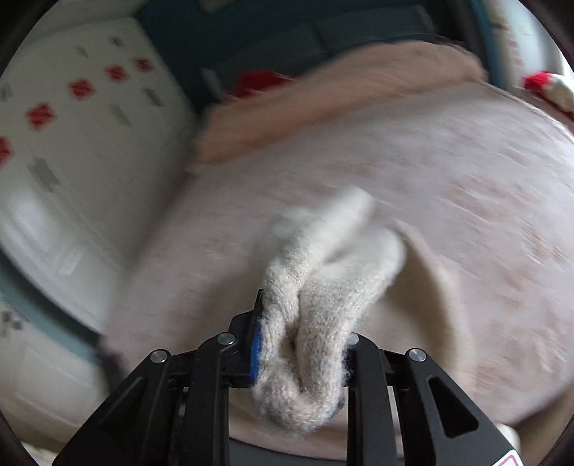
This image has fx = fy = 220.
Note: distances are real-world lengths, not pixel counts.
Kindly provide the distance between point (174, 175) and point (235, 198).
around 51.0in
Tell me how far into the scene point (291, 166) sits, measured from the camera.
around 25.3in
What's the depth of point (174, 175) in this frame?
around 63.7in
If I'm looking through this camera, how far away is point (194, 203)?
around 30.9in
what depth is point (225, 156) at
around 40.6in
How distant is point (194, 203) from point (291, 166)?
around 15.7in
What's the range from the camera to point (235, 198)?
around 25.4in
What distance separates point (203, 120) from point (278, 130)?
around 59.1in
